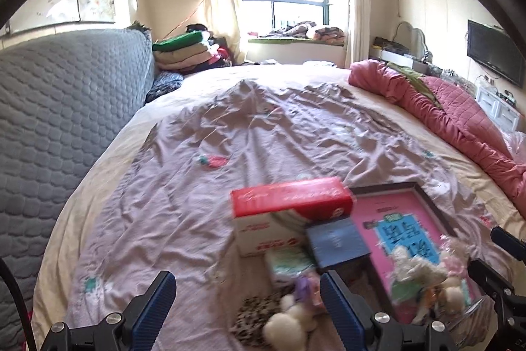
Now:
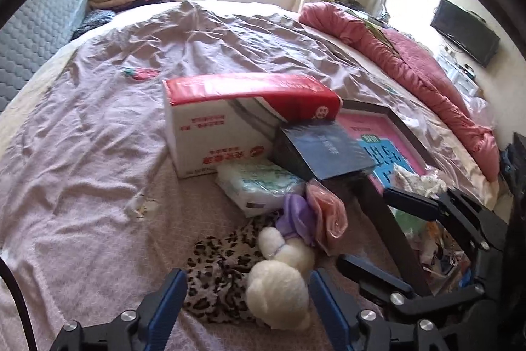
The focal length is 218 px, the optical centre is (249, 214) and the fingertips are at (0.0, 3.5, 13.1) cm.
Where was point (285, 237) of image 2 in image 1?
[296, 301]
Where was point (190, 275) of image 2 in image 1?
[239, 317]
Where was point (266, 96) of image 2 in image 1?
[296, 207]
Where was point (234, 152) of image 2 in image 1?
[277, 242]
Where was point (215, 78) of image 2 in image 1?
[263, 192]
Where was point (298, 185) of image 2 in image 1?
[309, 270]
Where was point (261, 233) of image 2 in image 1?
[283, 297]
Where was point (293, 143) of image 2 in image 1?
[311, 240]
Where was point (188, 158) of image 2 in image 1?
[246, 247]
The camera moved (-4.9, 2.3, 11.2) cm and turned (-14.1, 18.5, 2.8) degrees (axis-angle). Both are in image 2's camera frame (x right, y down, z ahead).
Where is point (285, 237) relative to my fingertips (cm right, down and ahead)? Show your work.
Same point in image 1: (296, 301)
Lens distortion: small
Corrected for the turn = (296, 301) rotated by (14.1, -18.5, -2.8) degrees = (226, 241)
Parallax in x = 226 - 285 = -59 px
Pixels from centre = 226 - 249 = -23 px
Depth = (focal length * move right - pixels from centre * move ahead) / parallax = (218 * (-4.9) - (-23) * 11.2) / (-59) = (-1068.2 - (-257.6)) / (-59) = -810.6 / (-59) = 13.7 cm
Right of the camera = (x - centre x) * depth / focal length = (285 - 249) * 13.7 / 218 = 2.3 cm
Down from the camera = (y - centre y) * depth / focal length = (237 - 214) * 13.7 / 218 = 1.4 cm
Offset = (right, down, depth) - fingertips = (2.3, 1.4, 13.7) - (0.0, 3.5, 13.1) = (2.3, -2.1, 0.6) cm
Between the fingers? maybe
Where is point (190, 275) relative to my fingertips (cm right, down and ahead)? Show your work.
Same point in image 1: (239, 317)
Lens distortion: too large to triangulate
Estimated depth: about 15.0 cm
Right of the camera: about -4.3 cm
Down from the camera: about 4.4 cm
Offset = (right, down, depth) - fingertips = (-4.3, 4.4, 15.0) - (0.0, 3.5, 13.1) = (-4.3, 0.9, 1.9) cm
Between the fingers? no
